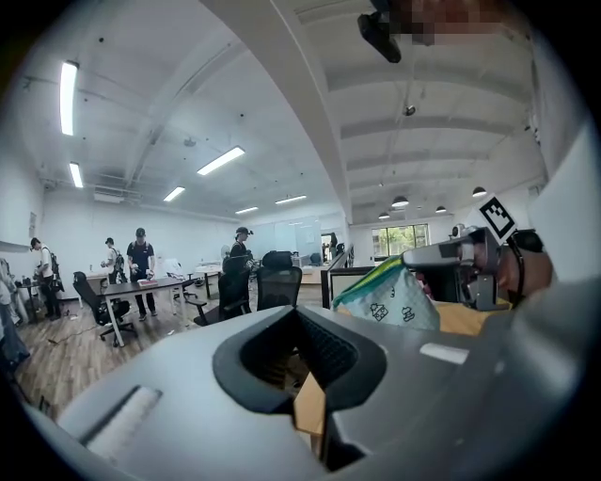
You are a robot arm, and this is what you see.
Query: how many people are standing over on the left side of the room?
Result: There are four people standing on that side.
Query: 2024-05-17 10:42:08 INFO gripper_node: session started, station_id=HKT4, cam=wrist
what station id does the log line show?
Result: The station id is HKT4.
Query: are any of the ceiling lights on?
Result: Yes, several of the ceiling lights are lit.
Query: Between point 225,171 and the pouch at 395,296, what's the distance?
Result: 5.01 m.
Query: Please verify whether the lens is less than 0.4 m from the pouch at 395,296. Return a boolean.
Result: True
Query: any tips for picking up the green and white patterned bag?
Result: It looks soft and crinkly, so pinch it gently by an edge and lift slowly to avoid tearing or squashing it.
